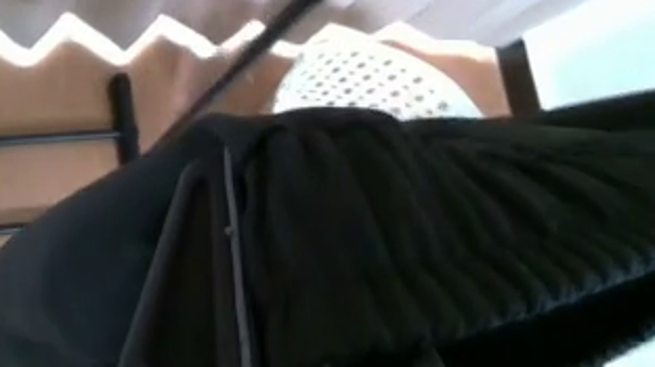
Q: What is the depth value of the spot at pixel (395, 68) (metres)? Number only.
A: 1.316
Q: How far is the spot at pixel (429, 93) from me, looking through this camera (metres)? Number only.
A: 1.350
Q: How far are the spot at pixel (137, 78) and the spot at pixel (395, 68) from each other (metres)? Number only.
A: 0.501
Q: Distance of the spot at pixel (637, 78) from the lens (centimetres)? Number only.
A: 157.7
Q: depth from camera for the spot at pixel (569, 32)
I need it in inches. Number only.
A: 67.7
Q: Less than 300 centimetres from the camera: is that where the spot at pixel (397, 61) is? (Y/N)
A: Y
